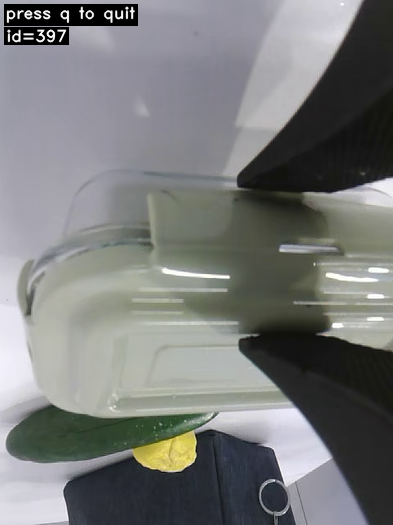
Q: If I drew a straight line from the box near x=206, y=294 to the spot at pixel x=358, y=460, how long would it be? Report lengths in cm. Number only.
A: 4.6
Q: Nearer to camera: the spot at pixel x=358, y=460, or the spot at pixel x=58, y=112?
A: spot at pixel x=358, y=460
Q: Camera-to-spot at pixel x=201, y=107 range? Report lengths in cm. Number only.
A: 12.7
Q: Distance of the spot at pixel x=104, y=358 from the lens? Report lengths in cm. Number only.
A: 11.3
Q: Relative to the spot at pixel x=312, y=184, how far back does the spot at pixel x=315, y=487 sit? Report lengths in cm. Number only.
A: 118.4
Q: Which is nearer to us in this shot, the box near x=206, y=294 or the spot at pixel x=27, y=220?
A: box near x=206, y=294
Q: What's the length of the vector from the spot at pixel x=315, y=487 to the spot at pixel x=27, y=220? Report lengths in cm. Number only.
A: 143.7
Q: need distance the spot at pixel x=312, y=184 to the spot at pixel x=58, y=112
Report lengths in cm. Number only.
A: 7.8
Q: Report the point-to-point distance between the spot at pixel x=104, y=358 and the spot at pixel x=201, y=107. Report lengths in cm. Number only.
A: 8.2
